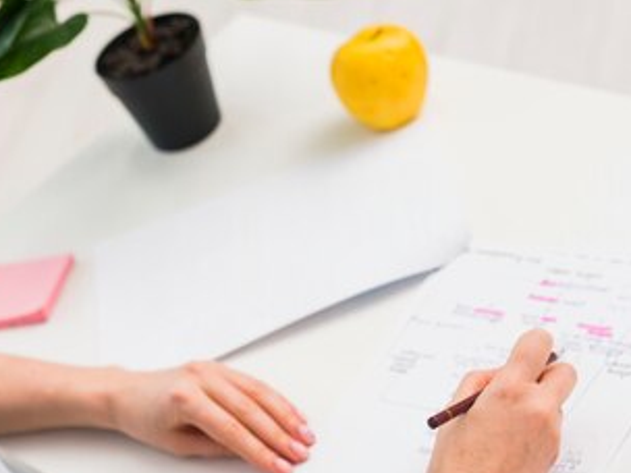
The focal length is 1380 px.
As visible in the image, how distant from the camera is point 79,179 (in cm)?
160

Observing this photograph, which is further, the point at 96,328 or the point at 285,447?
the point at 96,328

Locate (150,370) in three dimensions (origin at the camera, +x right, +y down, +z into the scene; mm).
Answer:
(-152, 123, 1266)

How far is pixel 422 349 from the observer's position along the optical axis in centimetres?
117

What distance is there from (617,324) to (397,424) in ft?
0.63

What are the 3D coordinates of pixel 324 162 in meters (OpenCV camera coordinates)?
(0.01, -0.08, 1.45)

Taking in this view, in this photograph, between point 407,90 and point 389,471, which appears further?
point 407,90

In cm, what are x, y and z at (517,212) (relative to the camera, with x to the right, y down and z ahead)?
(18, -2, 129)

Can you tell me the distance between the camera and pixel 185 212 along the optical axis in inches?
57.8

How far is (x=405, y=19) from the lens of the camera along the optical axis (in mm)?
2830

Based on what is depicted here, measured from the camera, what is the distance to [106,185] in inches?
61.8

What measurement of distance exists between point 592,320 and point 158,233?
1.66 ft

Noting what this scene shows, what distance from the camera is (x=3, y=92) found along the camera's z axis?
9.91ft

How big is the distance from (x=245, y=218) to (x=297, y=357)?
233mm

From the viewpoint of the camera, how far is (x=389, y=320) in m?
1.23

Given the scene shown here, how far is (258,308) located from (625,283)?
335mm

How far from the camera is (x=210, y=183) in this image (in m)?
1.50

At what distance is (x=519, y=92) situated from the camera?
145cm

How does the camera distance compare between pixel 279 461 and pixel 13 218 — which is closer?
pixel 279 461

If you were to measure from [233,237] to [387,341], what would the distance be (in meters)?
0.26

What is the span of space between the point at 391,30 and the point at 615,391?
0.51 meters
